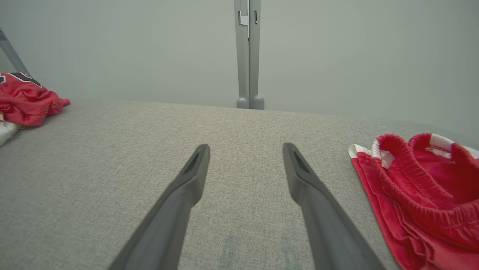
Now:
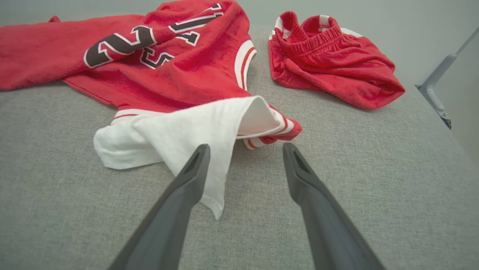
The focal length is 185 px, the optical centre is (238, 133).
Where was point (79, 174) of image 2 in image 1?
out of view
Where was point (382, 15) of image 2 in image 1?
[442, 83]
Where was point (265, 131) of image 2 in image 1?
out of view
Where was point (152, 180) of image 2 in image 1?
out of view
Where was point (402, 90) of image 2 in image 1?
out of view
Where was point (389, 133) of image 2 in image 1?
out of view
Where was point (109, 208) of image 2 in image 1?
out of view
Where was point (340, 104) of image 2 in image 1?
out of view
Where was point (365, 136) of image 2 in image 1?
out of view
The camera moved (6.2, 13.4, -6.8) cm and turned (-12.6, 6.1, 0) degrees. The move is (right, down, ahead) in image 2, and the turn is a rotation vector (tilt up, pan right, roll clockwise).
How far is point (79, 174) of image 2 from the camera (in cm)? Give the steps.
In image 1: out of view, so can't triangulate
Depth ≈ 15.2 cm
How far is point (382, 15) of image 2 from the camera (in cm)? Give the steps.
In image 1: (442, 83)
Lens distortion: too large to triangulate
Depth ≈ 60.0 cm
